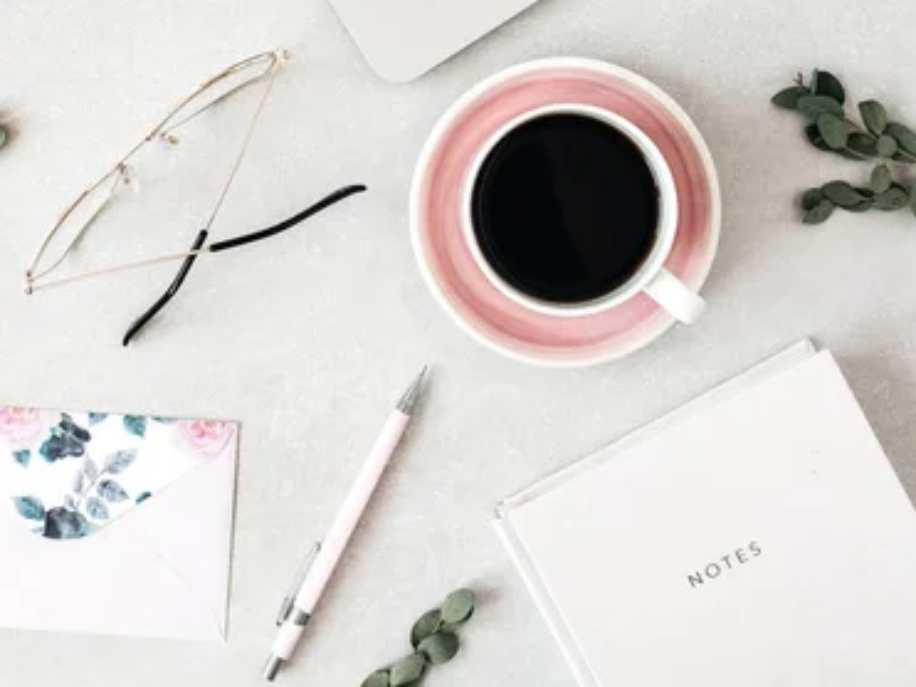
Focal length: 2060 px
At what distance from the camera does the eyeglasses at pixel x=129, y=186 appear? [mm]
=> From the lens, the eyeglasses at pixel x=129, y=186 is about 848 millimetres away.
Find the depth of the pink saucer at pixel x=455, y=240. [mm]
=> Seen from the camera, the pink saucer at pixel x=455, y=240 lies at a depth of 822 millimetres.
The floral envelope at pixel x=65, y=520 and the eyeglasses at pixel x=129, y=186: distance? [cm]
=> The floral envelope at pixel x=65, y=520 and the eyeglasses at pixel x=129, y=186 are 14.0 centimetres apart.
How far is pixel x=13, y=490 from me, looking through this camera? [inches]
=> The estimated depth of pixel x=13, y=490 from the camera is 33.3 inches.
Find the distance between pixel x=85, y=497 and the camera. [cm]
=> Pixel x=85, y=497 lies at roughly 84.5 centimetres from the camera.
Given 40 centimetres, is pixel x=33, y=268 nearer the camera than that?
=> Nope.
